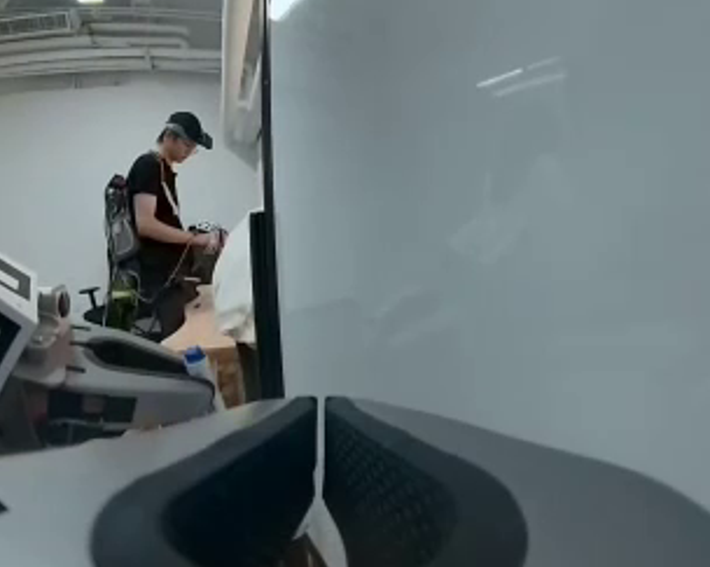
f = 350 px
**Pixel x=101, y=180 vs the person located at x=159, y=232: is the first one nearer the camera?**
No

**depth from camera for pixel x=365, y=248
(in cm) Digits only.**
16.9

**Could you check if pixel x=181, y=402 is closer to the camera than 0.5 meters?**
Yes

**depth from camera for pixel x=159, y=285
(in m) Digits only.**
1.571

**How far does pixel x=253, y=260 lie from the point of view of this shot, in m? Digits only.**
0.315

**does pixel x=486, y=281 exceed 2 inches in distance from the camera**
Yes

